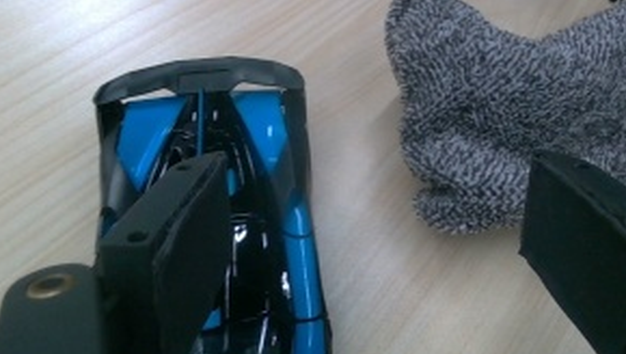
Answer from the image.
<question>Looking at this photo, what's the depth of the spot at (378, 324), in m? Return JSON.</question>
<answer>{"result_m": 0.150}</answer>
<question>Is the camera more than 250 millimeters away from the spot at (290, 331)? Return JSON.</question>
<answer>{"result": false}</answer>
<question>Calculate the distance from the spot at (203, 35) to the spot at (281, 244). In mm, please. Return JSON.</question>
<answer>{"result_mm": 124}</answer>
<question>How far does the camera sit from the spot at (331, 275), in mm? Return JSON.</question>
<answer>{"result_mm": 158}</answer>
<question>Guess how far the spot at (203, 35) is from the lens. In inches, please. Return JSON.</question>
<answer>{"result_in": 8.5}</answer>
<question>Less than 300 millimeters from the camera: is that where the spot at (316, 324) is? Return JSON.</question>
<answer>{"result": true}</answer>
